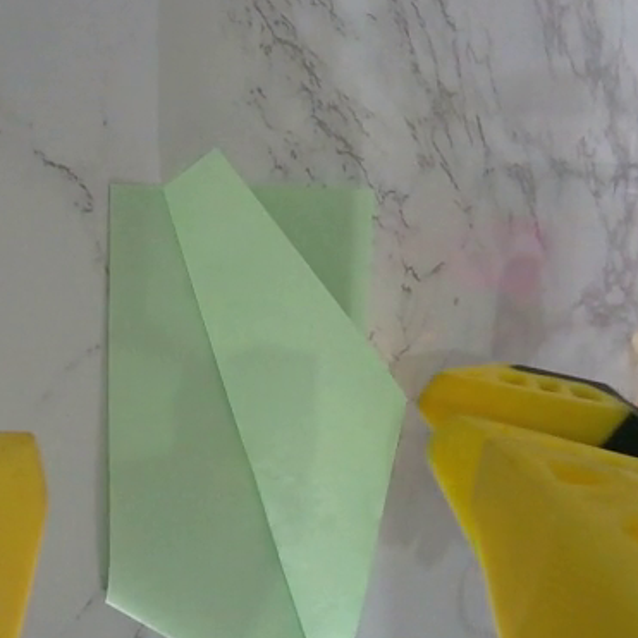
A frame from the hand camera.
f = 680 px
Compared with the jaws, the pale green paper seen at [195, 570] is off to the left.
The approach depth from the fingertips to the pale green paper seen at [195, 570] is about 2 inches.
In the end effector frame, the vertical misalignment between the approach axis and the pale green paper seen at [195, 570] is 4 inches down.
